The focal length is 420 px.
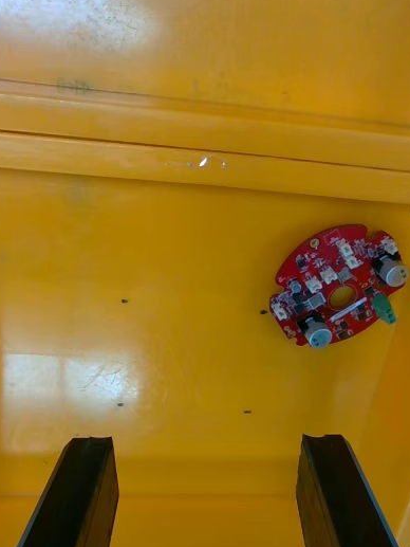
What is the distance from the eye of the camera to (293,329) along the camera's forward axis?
0.28 metres

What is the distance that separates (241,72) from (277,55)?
0.87 inches

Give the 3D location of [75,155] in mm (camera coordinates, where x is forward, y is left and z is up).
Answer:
(178, 56, 51)

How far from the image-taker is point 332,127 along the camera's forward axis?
199 mm

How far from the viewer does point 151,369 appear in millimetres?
300

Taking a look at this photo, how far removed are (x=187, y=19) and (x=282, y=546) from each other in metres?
0.37

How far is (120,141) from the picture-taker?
17.8 centimetres

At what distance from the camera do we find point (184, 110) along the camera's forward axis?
191mm

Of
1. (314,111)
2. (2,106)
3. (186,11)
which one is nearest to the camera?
(2,106)

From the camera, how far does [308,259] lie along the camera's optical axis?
260mm

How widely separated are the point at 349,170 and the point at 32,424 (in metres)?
0.28

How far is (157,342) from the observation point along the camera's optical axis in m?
0.29

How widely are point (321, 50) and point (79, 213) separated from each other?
6.66 inches

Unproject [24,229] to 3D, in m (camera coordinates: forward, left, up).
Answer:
(0.253, 0.110, 0.027)

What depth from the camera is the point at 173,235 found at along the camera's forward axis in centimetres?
26.1

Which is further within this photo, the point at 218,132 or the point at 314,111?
the point at 314,111

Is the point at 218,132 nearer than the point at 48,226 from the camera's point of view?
Yes

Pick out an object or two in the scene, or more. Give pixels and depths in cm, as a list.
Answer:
- circuit board (336,287): 27.2 cm
